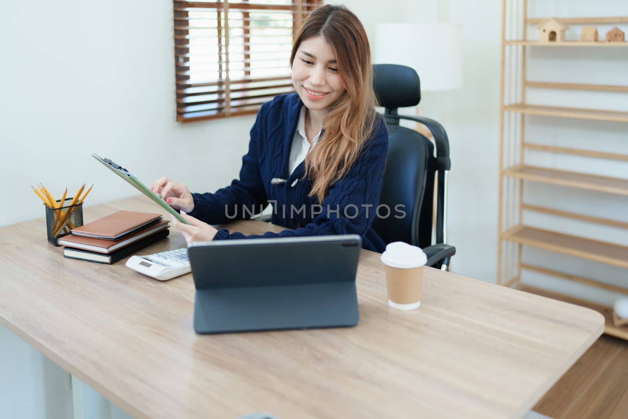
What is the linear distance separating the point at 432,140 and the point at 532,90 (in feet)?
2.08

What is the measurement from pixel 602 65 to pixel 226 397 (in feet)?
8.12

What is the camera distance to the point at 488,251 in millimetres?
3287

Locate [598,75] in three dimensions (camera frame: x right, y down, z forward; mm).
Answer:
(1315, -620, 2713)

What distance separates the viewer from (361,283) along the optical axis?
139 centimetres

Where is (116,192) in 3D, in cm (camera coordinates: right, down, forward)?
(-72, -6, 215)

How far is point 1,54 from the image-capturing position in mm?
1758

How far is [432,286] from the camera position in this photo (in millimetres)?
1378

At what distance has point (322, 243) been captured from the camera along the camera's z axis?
112 cm

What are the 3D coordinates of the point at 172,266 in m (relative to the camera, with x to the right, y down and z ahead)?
(-0.34, 0.14, 1.43)

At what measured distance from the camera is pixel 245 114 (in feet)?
8.34

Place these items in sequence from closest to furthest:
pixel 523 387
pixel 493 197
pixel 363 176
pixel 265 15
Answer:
pixel 523 387
pixel 363 176
pixel 265 15
pixel 493 197

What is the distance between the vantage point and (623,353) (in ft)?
8.66

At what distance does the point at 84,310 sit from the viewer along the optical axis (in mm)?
1258

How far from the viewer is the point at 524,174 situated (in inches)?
111

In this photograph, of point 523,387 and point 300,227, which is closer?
point 523,387

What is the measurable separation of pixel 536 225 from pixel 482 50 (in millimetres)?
958

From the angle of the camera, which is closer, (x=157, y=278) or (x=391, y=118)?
(x=157, y=278)

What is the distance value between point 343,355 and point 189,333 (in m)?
0.31

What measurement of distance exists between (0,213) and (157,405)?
47.5 inches

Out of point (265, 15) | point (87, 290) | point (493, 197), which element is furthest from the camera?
point (493, 197)

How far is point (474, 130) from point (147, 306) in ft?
7.78

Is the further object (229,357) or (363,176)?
(363,176)
